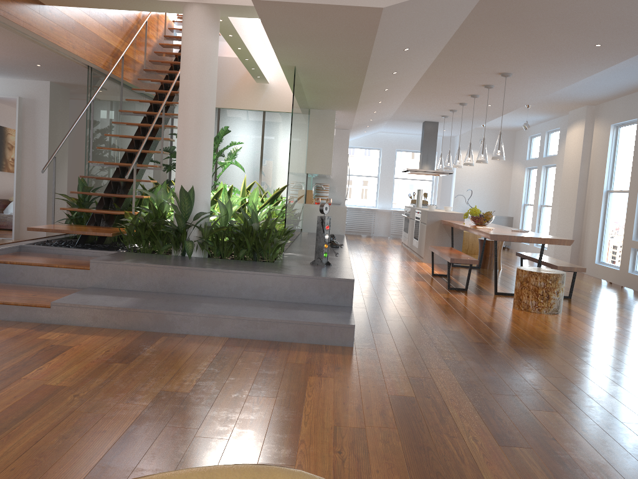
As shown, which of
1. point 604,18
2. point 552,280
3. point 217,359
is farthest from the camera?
point 552,280

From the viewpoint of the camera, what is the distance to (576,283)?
7.67m

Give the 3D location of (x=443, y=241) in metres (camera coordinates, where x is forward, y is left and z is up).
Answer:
(8.81, -1.98, -0.03)

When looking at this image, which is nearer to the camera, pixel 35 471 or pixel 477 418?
pixel 35 471

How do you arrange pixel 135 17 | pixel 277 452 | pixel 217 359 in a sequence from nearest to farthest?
pixel 277 452
pixel 217 359
pixel 135 17

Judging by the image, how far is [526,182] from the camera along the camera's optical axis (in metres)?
12.1

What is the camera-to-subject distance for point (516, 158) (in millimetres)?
12687

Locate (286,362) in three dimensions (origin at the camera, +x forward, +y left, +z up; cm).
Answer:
(334, 19, -74)

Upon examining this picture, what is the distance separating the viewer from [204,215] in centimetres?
502

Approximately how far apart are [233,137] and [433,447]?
24.9ft

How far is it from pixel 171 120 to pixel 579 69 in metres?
6.18

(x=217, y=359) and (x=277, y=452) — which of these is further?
(x=217, y=359)

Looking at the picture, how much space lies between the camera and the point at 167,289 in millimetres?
4368

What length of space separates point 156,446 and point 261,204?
4538 mm

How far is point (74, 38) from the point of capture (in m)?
5.72

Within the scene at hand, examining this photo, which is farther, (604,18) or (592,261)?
(592,261)

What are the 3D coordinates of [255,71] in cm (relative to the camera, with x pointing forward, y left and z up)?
(811, 93, 247)

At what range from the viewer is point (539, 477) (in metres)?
2.14

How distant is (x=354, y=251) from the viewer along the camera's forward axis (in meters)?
9.77

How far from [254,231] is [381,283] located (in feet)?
7.26

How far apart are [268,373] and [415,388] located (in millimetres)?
816

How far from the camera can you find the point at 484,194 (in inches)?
512

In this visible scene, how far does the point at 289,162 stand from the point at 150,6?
75.1 inches
